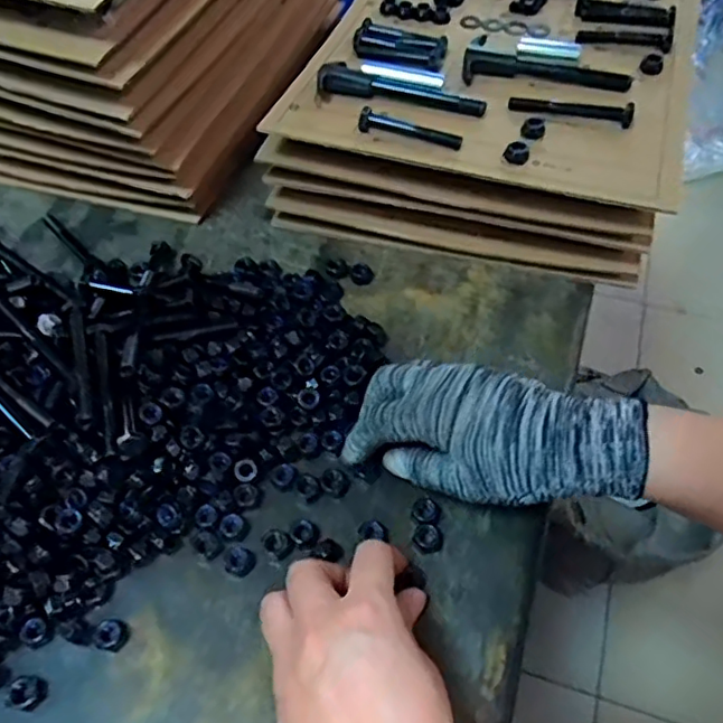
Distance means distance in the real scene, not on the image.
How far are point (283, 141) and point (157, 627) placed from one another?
0.343m

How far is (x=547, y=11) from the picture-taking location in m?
0.575

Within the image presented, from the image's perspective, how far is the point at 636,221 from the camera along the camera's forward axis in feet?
1.504

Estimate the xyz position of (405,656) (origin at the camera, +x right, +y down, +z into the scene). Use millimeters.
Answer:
(20, 131, 293)

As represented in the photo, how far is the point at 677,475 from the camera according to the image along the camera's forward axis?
337 millimetres

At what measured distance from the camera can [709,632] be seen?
0.996 metres

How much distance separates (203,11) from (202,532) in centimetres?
40.3

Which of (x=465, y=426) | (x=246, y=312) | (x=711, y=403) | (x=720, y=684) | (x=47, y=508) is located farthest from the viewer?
(x=711, y=403)

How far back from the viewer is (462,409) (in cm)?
35.8

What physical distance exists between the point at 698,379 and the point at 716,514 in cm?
111.8

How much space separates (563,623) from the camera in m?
1.091

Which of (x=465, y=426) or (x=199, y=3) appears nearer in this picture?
(x=465, y=426)

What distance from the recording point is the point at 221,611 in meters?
0.383

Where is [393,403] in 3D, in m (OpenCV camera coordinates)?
(0.019, 0.025, 0.390)

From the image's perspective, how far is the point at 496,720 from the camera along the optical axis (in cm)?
34.2

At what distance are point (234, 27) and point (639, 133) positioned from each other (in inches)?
13.53

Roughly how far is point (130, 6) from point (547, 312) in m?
0.366

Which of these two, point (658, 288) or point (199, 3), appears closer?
point (199, 3)

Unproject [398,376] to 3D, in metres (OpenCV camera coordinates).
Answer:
(0.023, 0.009, 0.399)

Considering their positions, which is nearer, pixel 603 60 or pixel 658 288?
pixel 603 60

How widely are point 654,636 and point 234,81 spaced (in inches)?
39.10

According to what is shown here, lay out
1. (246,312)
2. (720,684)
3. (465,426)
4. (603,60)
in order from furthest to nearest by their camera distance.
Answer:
(720,684), (603,60), (246,312), (465,426)

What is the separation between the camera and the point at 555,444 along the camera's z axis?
0.340 m
